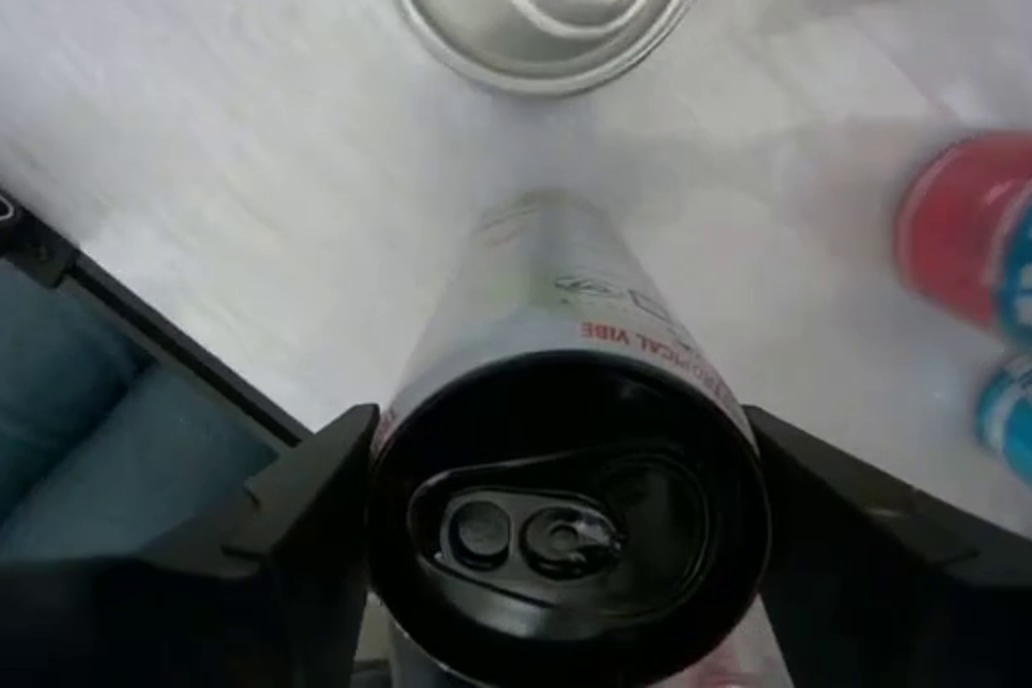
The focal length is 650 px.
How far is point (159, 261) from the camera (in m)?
0.262
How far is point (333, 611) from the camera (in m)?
0.062
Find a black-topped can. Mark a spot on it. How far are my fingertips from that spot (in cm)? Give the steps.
Where the fingertips would meet: at (570, 438), depth ≈ 10.9 cm
Black-topped can: at (573, 511), depth ≈ 8.6 cm
Ahead = object depth − fingertip depth = 8.6 − 10.9 = -2.3 cm
Right of the fingertips ≈ -0.2 cm
Down from the fingertips ≈ 0.6 cm
Distance = √(ahead² + right² + down²) = √((-2.3)² + (-0.2)² + 0.6²) = 2.4 cm
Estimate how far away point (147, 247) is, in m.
0.260
